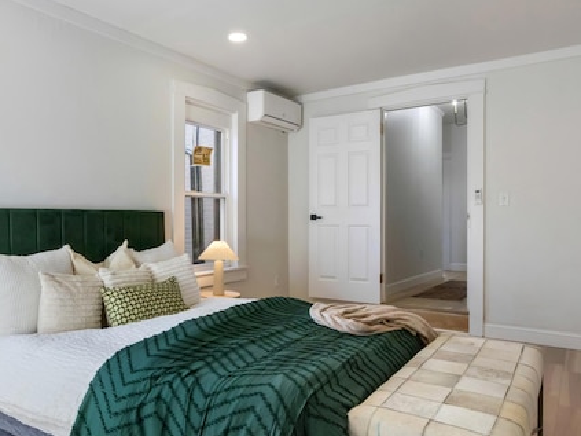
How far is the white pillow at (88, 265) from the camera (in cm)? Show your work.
Edges: (69, 251), (103, 267)
Actual size ≈ 22.1 cm
Size in the image = √((103 - 69)² + (267 - 251)²) = 38 px
Focal length ≈ 450 px
Depth = focal length · actual size / size in the image = 450 · 22.1 / 38 = 261.7 cm
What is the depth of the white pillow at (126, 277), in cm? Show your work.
Edges: (99, 278), (153, 275)
Actual size ≈ 30.6 cm
Size in the image = √((153 - 99)² + (278 - 275)²) = 54 px
Depth = focal length · actual size / size in the image = 450 · 30.6 / 54 = 255.0 cm
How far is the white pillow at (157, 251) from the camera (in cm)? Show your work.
Edges: (133, 258), (175, 248)
Actual size ≈ 30.1 cm
Size in the image = √((175 - 133)² + (258 - 248)²) = 43 px
Depth = focal length · actual size / size in the image = 450 · 30.1 / 43 = 315.0 cm
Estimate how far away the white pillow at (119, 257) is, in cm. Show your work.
Edges: (103, 264), (136, 264)
Actual size ≈ 21.1 cm
Size in the image = 136 - 103 = 33 px
Depth = focal length · actual size / size in the image = 450 · 21.1 / 33 = 287.7 cm
